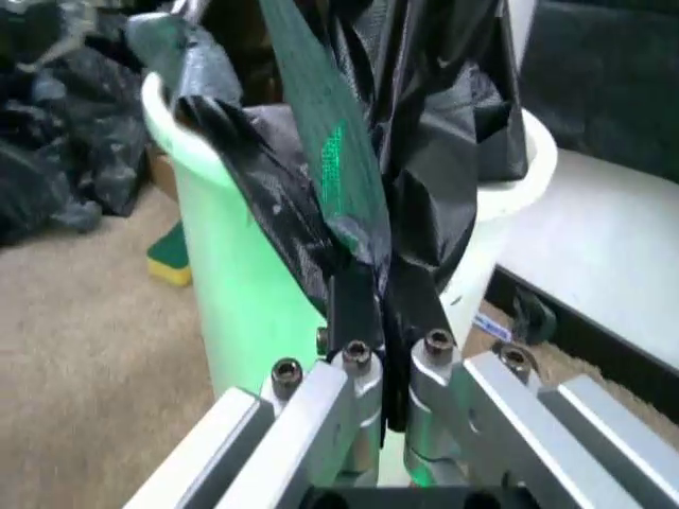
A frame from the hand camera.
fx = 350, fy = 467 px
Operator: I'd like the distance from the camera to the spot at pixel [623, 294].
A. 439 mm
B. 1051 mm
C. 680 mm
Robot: A
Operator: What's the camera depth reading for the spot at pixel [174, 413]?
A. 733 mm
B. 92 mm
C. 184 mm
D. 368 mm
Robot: D
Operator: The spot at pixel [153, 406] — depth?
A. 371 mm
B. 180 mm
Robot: A
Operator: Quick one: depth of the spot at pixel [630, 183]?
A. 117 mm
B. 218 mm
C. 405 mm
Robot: C
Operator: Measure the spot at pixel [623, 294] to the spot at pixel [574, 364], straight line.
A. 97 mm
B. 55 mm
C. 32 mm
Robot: A
